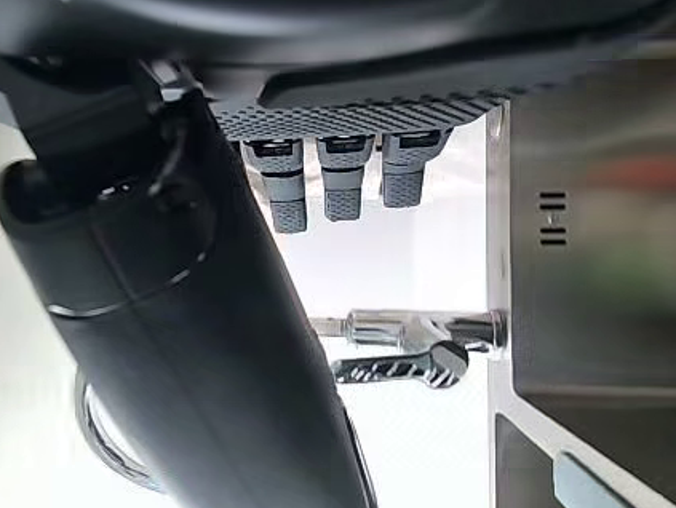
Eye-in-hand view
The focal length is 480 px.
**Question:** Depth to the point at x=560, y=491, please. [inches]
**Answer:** 12 inches

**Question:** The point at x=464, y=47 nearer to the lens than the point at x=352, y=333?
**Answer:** yes

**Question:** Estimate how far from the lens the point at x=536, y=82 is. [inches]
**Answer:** 3 inches

